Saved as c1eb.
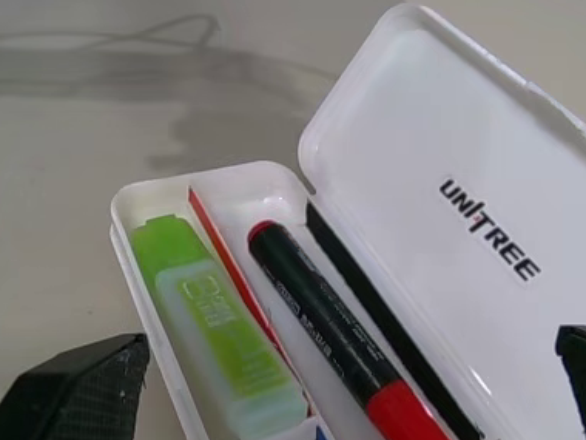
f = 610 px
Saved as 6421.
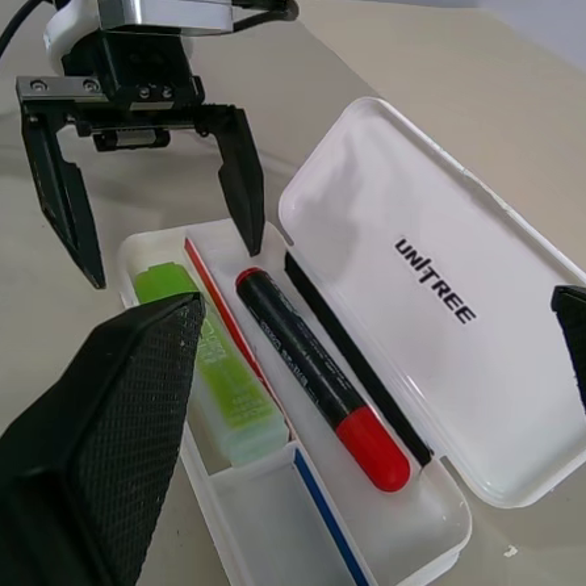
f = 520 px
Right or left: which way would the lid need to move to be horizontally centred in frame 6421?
Left
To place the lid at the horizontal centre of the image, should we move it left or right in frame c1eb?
Left
